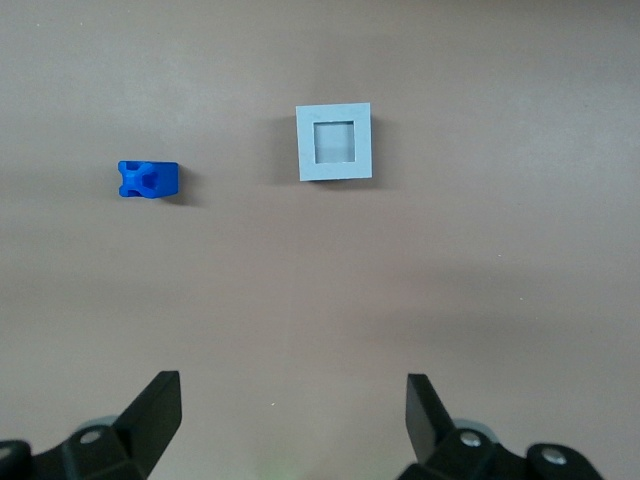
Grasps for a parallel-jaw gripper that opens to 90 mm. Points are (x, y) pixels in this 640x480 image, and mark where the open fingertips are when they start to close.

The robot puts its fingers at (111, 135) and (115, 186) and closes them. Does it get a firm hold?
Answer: No

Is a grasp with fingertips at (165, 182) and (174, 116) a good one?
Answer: No

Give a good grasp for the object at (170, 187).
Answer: [[139, 152], [143, 203]]

